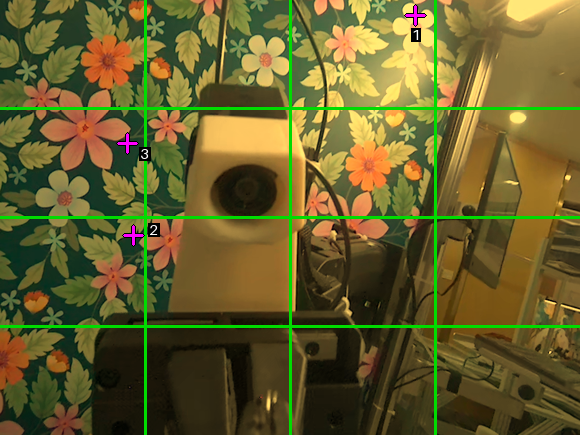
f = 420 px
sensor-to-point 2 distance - 72.3 cm.
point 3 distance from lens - 71.2 cm.
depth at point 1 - 79.9 cm.
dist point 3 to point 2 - 15.1 cm.
